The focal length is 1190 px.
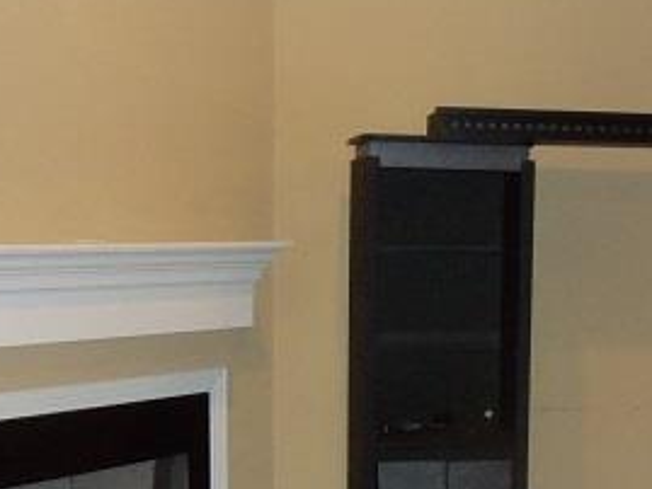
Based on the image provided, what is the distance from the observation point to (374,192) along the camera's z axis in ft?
13.4

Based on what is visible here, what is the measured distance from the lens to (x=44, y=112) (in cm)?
380

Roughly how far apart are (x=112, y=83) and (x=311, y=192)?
894mm

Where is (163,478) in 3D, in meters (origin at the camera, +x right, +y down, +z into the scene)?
(-0.58, 0.84, 4.27)

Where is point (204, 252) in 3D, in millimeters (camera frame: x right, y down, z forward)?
(-394, 32, 3961)

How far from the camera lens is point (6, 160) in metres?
3.71

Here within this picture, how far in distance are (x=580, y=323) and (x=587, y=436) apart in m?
0.46

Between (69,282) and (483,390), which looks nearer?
(69,282)

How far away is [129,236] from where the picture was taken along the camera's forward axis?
400 centimetres

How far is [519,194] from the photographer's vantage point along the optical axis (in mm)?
4156

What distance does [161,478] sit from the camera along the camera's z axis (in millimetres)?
4263

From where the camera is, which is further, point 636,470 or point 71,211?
point 636,470

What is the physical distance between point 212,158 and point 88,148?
51 centimetres

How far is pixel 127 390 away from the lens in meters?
4.02

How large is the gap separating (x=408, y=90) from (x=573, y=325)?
1109mm

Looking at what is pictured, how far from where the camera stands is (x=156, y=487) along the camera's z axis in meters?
4.26

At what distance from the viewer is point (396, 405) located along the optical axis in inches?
173

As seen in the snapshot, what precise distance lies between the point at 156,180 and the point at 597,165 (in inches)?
66.9

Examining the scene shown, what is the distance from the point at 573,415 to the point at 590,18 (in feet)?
5.04

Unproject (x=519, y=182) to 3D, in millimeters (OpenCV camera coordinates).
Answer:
(682, -216, 4164)
